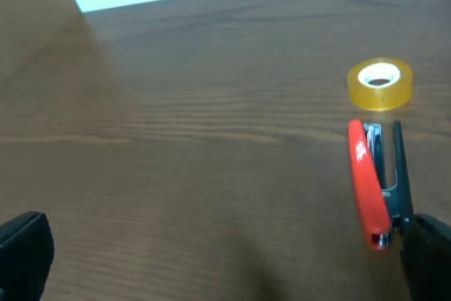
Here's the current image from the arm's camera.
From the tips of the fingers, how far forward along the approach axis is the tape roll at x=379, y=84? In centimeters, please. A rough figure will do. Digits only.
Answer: 25
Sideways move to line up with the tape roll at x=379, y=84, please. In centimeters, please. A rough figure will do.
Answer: 14 right
